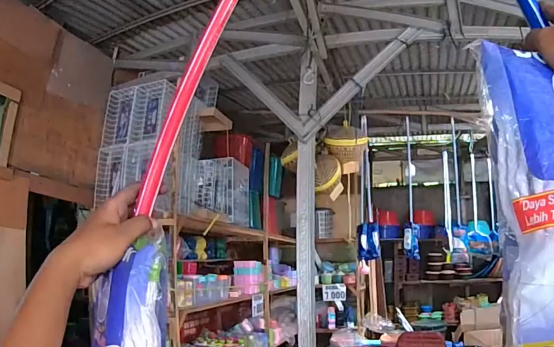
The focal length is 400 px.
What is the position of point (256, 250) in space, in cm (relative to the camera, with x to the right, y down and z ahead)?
(-22.7, 79.4, 414.0)

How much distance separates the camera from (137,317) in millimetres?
357

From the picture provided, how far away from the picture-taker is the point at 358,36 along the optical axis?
1986 mm

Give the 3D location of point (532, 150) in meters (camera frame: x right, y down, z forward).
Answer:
(0.182, -0.021, 0.247)

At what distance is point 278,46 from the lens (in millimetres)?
2589

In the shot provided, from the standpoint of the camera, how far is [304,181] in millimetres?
2036

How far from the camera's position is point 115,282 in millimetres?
375

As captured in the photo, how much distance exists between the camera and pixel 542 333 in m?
0.215

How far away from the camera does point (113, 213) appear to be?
1.353 ft

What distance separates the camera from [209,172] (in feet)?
9.497

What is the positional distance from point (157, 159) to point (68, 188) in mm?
2325

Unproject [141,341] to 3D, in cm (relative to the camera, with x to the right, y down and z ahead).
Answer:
(-14.1, 15.7, 35.4)

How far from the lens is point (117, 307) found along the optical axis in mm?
358
